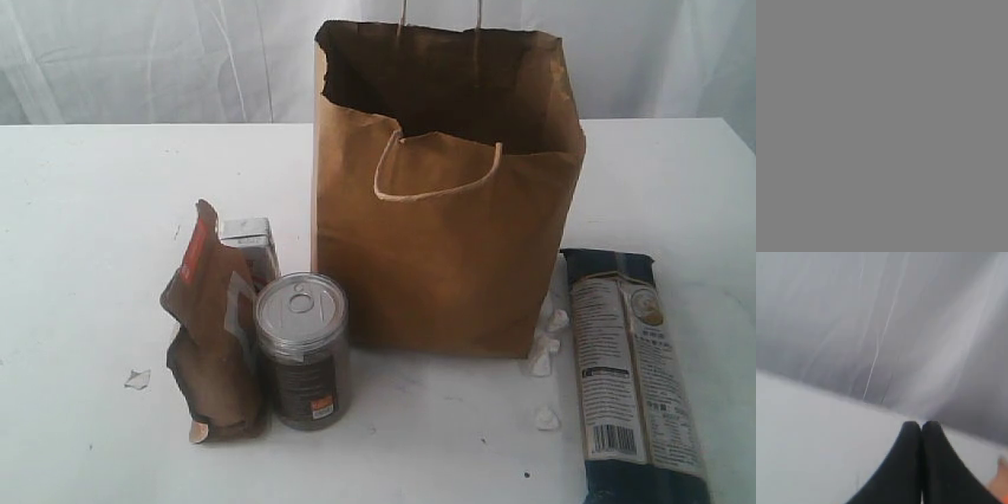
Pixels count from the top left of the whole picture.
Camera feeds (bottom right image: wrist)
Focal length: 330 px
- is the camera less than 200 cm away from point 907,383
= Yes.
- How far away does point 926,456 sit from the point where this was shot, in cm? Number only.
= 9.1
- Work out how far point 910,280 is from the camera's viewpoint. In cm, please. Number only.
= 55.9
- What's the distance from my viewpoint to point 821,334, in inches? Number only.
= 24.1
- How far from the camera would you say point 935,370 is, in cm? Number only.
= 61.6
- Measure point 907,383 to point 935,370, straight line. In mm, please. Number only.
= 59
